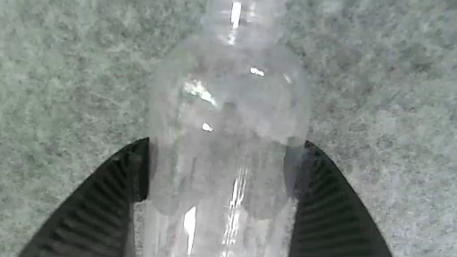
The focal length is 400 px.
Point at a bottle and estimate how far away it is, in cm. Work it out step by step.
Position in the image: (229, 109)
Endpoints: (149, 133), (304, 141)
Size in the image = sqrt((304 - 149)**2 + (141 - 133)**2) = 155 px
Real size ~ 4.8 cm
Depth = focal length * real size / size in the image = 400 * 4.8 / 155 = 12.4 cm
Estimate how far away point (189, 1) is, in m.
0.113
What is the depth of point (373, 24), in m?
0.114
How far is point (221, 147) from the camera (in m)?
0.122
